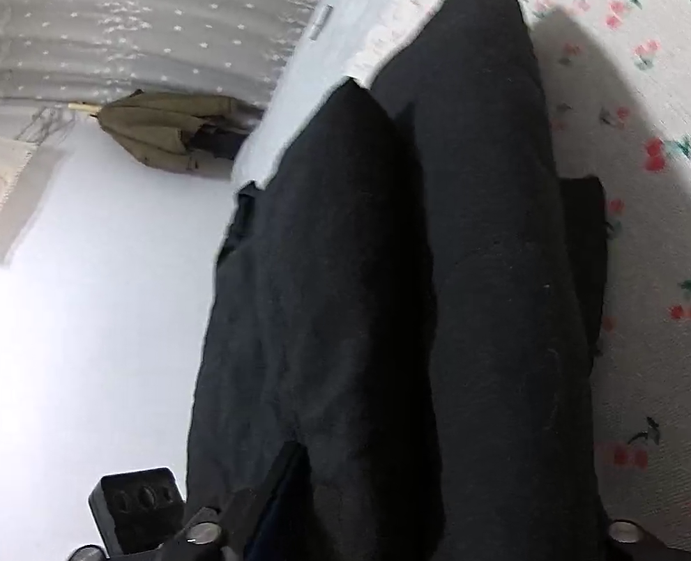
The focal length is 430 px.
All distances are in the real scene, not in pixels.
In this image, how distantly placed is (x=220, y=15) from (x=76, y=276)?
4.816ft

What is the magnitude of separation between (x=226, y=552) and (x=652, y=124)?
0.164 meters

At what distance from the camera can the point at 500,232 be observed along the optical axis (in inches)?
3.42

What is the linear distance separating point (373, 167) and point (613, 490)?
0.375 ft

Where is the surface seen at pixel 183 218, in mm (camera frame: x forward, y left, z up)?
(2201, 880, 348)

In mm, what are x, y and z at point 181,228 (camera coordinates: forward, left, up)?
(2159, 873, 290)

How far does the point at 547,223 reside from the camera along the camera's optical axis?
85mm

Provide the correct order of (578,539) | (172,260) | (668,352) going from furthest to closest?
1. (172,260)
2. (668,352)
3. (578,539)

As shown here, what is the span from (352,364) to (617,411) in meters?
0.077

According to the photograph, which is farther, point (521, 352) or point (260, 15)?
point (260, 15)

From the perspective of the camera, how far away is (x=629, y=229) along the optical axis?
10.8 centimetres

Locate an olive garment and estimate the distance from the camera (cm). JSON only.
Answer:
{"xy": [163, 127], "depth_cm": 213.7}

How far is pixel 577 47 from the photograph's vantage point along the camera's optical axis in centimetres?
14.1

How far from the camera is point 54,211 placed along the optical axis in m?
1.907

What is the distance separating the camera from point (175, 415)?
5.408ft

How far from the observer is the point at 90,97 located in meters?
2.100

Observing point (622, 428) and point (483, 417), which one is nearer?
point (483, 417)

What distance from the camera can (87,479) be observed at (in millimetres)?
1369
